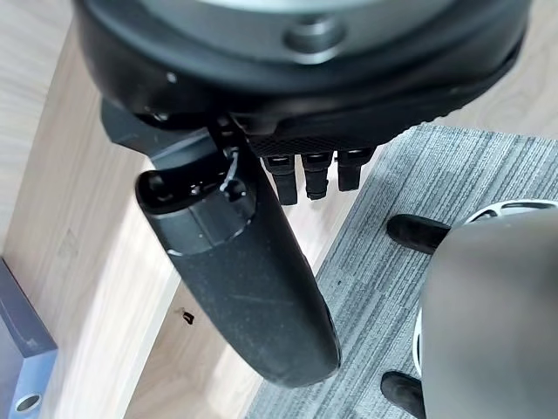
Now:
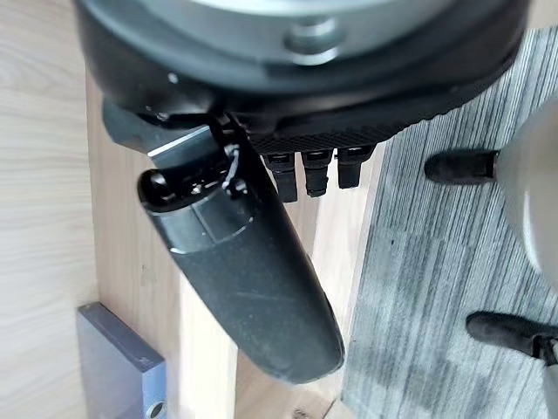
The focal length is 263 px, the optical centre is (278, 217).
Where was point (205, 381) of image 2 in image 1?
[96, 388]
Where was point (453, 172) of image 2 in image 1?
[411, 235]
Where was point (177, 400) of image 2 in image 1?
[58, 396]
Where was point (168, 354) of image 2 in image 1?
[63, 343]
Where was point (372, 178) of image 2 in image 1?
[340, 217]
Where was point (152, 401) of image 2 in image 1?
[26, 391]
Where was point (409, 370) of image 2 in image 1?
[317, 412]
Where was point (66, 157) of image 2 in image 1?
[22, 83]
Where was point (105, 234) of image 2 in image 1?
[37, 183]
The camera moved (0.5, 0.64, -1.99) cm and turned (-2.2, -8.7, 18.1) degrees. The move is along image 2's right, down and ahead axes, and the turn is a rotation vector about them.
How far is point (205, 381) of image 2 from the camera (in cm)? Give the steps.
In image 1: (96, 388)
Lens distortion: small
Without the rotation = (96, 388) rotated by (2.2, 8.7, -18.1) degrees = (206, 400)
Disparity in y = 400 - 381 = 19 px
Pixels from centre = 400 - 217 = 183 px
Depth = (focal length * move down - pixels from centre * move ahead) / disparity = (263 * 0.64 - 183 * (-1.99)) / 19 = (168.32 - (-364.17)) / 19 = 532.49 / 19 = 28.0 cm
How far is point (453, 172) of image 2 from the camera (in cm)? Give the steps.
In image 1: (411, 235)
Lens distortion: small
Without the rotation = (411, 235) rotated by (2.2, 8.7, -18.1) degrees = (463, 173)
Disparity in x = 463 - 453 = 10 px
Pixels from centre = 463 - 278 = 185 px
Depth = (focal length * move right - pixels from centre * move ahead) / disparity = (263 * 0.5 - 185 * (-1.99)) / 10 = (131.5 - (-368.15)) / 10 = 499.65 / 10 = 50.0 cm
